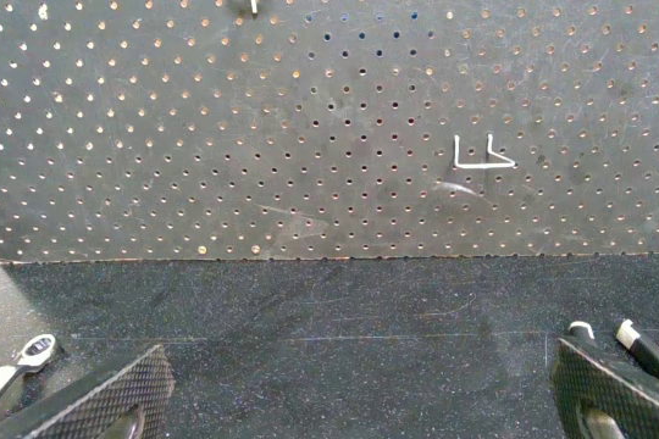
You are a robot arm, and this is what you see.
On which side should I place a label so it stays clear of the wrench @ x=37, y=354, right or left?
Right.

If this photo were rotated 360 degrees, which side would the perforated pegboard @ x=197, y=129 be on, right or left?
Left.

